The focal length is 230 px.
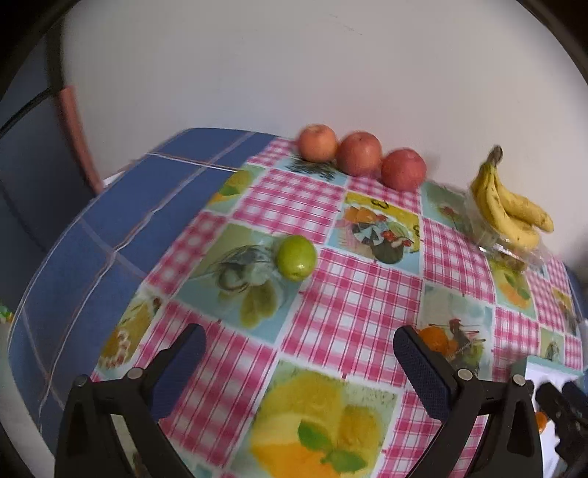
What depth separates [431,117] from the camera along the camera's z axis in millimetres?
295

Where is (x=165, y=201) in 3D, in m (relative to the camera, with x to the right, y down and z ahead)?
(-0.207, -0.090, 0.301)

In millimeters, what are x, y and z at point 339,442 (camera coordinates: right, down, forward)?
(34, 153, 139)

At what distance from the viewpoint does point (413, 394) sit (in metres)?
0.163

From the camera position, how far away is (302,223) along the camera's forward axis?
276mm

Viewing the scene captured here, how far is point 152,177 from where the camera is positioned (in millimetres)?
342

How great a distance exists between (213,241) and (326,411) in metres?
0.219

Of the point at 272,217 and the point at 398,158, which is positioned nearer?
the point at 272,217

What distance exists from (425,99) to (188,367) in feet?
1.538

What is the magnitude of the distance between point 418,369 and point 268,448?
14.4cm

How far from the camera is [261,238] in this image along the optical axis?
0.261 metres

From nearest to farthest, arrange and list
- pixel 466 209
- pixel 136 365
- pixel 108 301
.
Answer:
pixel 136 365 < pixel 108 301 < pixel 466 209

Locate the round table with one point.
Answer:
[92, 235]

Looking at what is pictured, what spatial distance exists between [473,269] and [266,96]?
492 millimetres

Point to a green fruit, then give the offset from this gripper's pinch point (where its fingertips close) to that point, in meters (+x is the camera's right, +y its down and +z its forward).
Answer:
[296, 258], offset (-0.001, -0.035, 0.079)

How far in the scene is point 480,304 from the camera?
213 millimetres

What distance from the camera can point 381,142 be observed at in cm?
37.6

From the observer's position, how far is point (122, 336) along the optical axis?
17.6 cm
